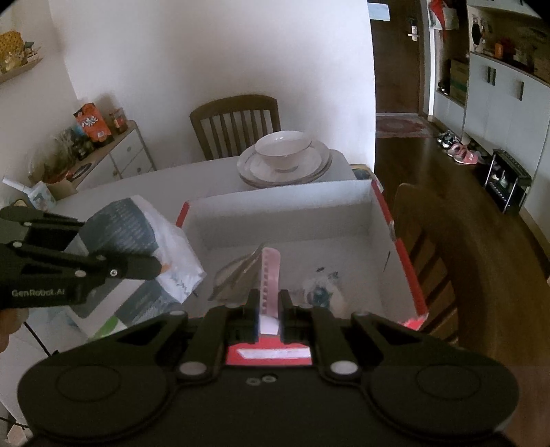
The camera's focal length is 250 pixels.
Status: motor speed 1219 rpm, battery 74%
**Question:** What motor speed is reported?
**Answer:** 1219 rpm

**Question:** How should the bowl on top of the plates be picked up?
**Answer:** Grip it gently by the rim and lift it straight up so that the plates beneath it don't shift.

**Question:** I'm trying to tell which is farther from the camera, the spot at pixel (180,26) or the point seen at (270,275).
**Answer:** spot at pixel (180,26)

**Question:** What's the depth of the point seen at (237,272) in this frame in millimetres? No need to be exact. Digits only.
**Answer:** 306

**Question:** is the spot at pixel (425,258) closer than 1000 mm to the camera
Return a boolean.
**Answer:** True

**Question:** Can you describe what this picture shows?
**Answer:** A black gripper holds a grey and white packet beside a white box with red edges on a table, with a bowl on plates, wooden chairs and a doorway behind.

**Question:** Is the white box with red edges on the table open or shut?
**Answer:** Open at the top

